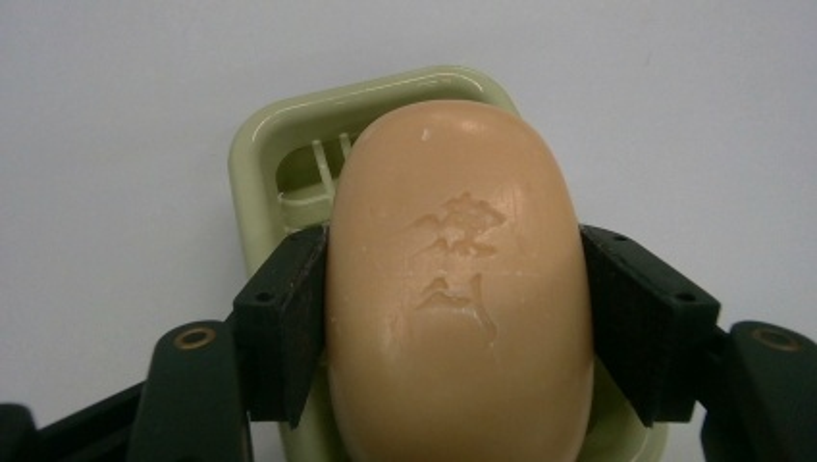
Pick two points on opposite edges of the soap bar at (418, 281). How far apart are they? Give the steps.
Physical size ≈ 5.0 cm
Endpoints: (328, 281), (584, 281)
Size in pixels = 584 − 328 = 256 px
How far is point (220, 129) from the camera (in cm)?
15.7
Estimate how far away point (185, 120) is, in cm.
15.8
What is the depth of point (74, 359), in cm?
12.3
